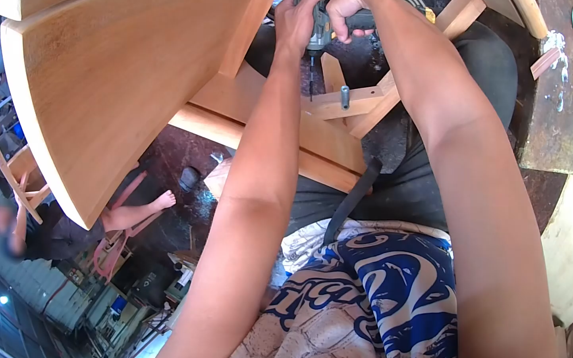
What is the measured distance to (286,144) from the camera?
0.277m

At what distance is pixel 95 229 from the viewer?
3.756 feet

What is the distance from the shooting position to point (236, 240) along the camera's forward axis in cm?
22.3

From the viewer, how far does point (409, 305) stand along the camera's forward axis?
182 mm

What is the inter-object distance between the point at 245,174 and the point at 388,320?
20.5 cm

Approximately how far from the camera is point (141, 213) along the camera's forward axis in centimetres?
160.0

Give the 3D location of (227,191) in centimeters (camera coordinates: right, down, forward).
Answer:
(-6.4, 1.3, 26.0)

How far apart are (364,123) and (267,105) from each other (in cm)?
26.0

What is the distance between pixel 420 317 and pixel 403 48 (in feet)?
0.804

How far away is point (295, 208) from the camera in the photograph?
471 millimetres

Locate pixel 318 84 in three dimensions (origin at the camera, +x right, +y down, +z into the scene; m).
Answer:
(0.123, -0.361, 0.874)

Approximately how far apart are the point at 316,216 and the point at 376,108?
0.240m

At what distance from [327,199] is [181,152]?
1297 millimetres

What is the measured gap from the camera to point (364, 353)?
6.15 inches

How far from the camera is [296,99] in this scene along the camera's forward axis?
0.315 m

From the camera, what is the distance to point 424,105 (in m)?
0.188

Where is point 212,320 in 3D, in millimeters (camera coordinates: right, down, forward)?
(-65, 126, 182)
